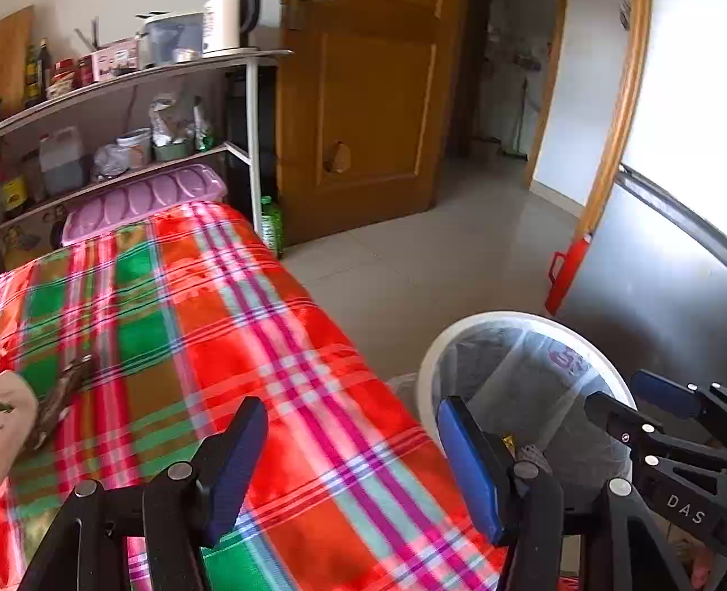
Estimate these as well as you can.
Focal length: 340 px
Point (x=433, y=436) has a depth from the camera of 238 millimetres.
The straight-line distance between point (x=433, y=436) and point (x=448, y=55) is 1491 millimetres.
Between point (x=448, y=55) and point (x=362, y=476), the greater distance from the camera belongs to point (x=448, y=55).
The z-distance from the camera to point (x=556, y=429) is 359 millimetres.
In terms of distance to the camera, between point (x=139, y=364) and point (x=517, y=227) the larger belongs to point (x=517, y=227).
